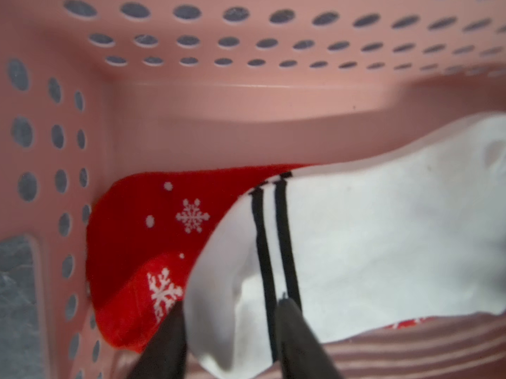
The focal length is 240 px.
Of the two ends of the x-interval covering the striped sock at (381, 250) and the snowflake socks at (143, 221), which, right or left, is set by the striped sock at (381, 250)? Right.
Pick the item nearer the photo's left edge: the snowflake socks at (143, 221) or the striped sock at (381, 250)? The snowflake socks.
